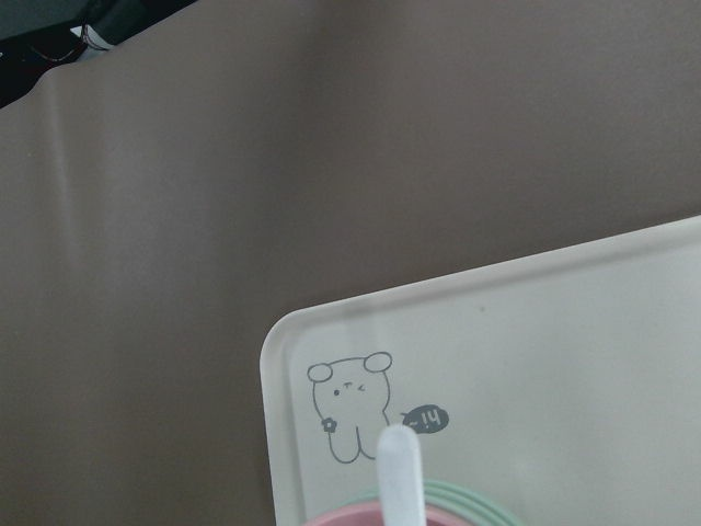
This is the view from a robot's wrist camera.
What's the range from the camera to the spot at pixel column 49, row 107, in centimeters? Number only. Answer: 49.2
Report the depth value at the spot at pixel column 271, row 132. Use centimeters. Number only. Answer: 38.4
Ranking the spot at pixel column 84, row 41 and the spot at pixel column 249, row 128 by distance from the camera, which comes out farther? Answer: spot at pixel column 84, row 41
The spot at pixel column 669, row 435 and the spot at pixel column 592, row 99: which of them is farther from the lens? Answer: spot at pixel column 592, row 99
